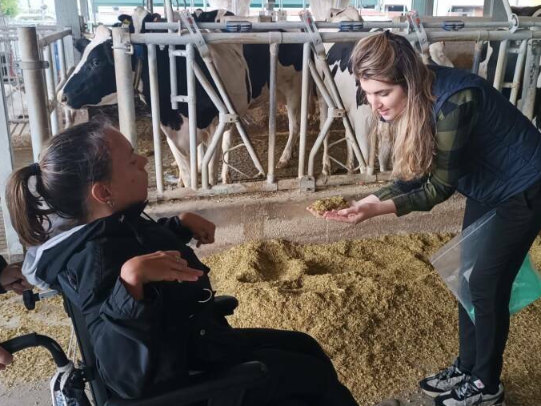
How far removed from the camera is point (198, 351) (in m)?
1.30

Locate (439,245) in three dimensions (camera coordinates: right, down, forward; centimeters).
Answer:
(112, 28, 374)

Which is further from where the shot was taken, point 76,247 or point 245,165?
point 245,165

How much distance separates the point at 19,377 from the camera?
251cm

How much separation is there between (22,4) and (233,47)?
22.6 m

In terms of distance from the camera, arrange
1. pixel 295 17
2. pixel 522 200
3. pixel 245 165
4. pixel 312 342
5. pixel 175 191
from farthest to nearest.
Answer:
pixel 295 17 → pixel 245 165 → pixel 175 191 → pixel 522 200 → pixel 312 342

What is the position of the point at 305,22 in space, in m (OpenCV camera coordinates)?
(0.21, -1.11, 3.49)

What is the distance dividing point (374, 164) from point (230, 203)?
1333mm

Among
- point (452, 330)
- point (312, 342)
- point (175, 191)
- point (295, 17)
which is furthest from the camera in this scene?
point (295, 17)

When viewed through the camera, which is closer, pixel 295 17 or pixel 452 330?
pixel 452 330

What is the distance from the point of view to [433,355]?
2606 millimetres

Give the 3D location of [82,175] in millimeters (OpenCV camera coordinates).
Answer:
(-416, -60, 1279)

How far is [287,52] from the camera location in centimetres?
495

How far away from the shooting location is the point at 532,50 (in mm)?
3906

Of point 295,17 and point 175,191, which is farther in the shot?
point 295,17

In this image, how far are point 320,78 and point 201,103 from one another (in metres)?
0.93

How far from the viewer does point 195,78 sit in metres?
3.81

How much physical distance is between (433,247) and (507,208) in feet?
5.97

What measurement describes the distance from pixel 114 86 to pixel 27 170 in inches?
118

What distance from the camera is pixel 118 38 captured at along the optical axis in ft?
10.1

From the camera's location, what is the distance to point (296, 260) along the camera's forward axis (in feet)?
11.3

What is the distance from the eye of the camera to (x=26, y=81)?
9.91 ft

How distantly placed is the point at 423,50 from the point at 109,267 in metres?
2.92
